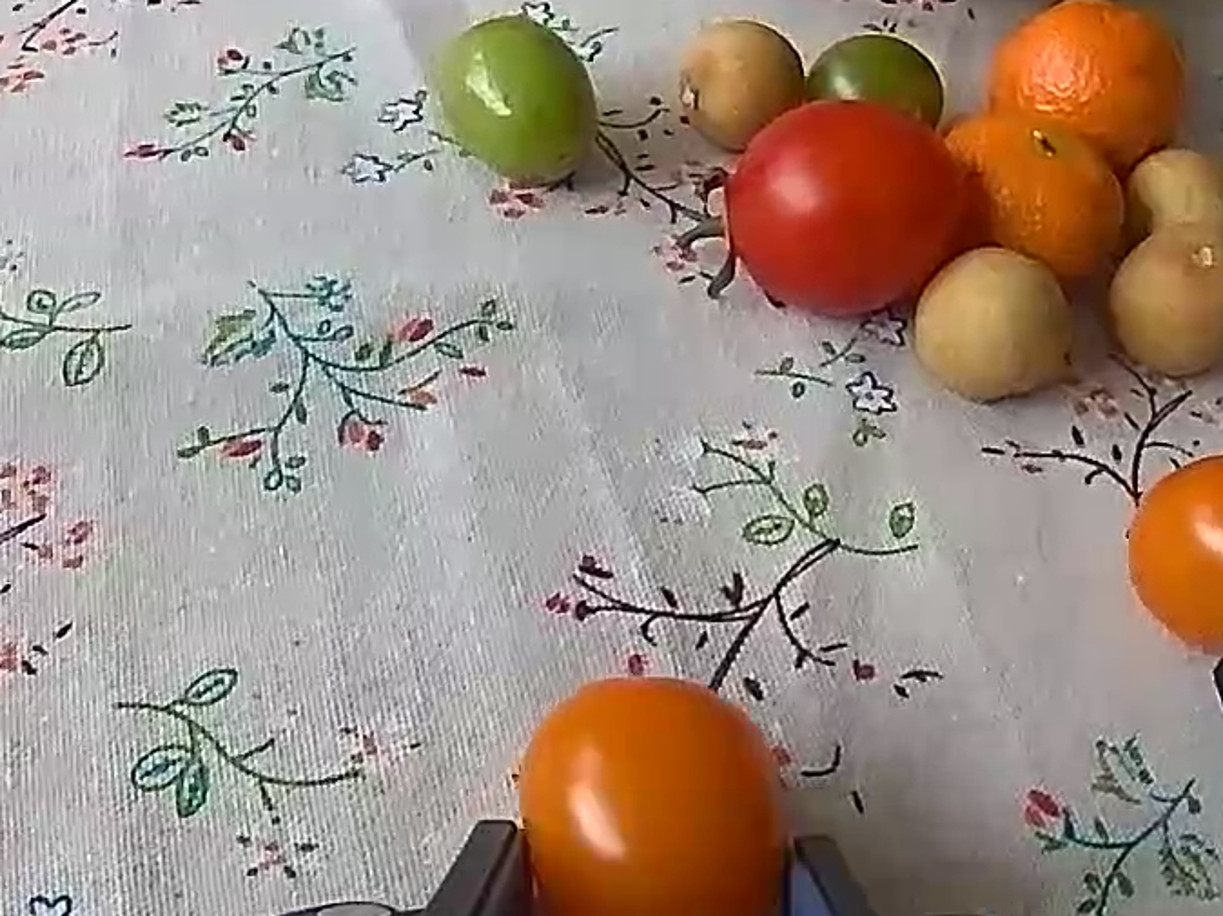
(1) If the red tomato at (850, 196) were knocked straight sideways toward the closer of the photo's left and right edges, which edge would it head for, right or left?
Solution: right
(2) If the orange tomato at (648, 786) were shoved sideways into the red tomato at (850, 196), which side of the orange tomato at (648, 786) would take the hit, left or right, as the camera sees it?
Solution: right
(3) If a level laser beam moves upward across the image from its bottom, which of the orange tomato at (648, 786) or the red tomato at (850, 196) does it cross first?
Solution: the orange tomato
